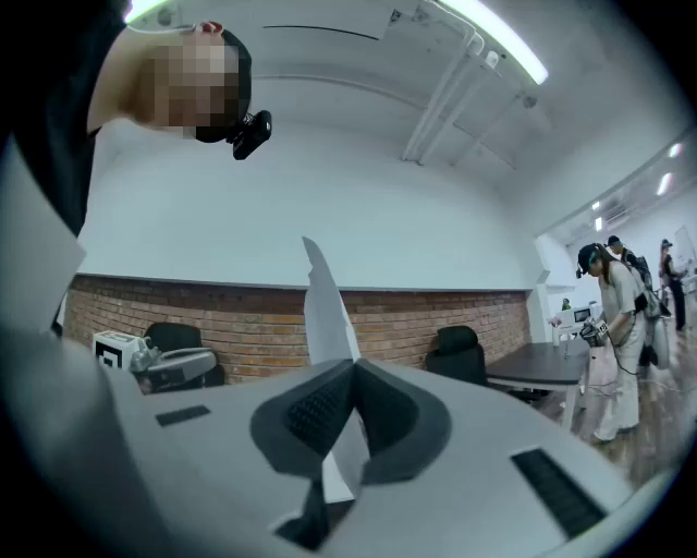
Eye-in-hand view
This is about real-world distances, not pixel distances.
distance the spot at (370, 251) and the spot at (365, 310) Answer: 37.3 centimeters
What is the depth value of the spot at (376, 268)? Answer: 97.1 centimeters
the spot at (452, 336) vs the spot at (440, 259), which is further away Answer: the spot at (440, 259)
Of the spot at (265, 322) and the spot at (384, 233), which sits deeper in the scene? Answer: the spot at (384, 233)
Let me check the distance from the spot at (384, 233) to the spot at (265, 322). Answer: 93.4 centimeters
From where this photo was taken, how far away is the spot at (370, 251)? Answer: 99.9 centimeters
